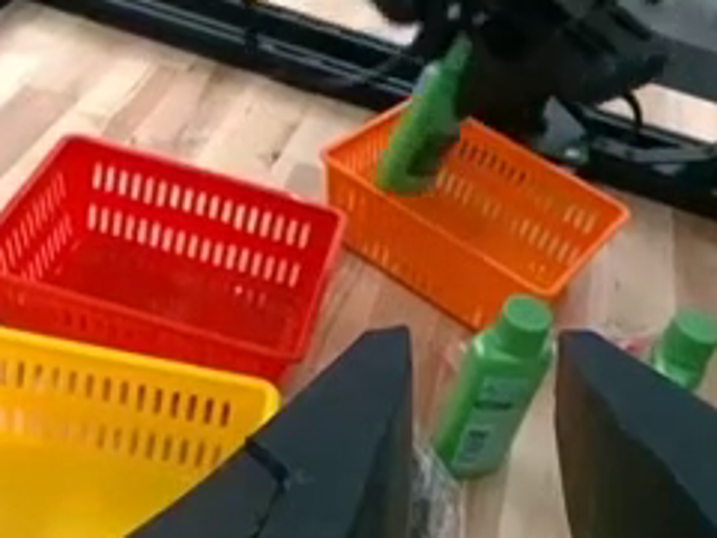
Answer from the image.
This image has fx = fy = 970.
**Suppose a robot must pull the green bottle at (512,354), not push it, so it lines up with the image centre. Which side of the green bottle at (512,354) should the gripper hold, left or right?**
left

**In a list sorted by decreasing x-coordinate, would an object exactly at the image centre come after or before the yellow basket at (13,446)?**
before

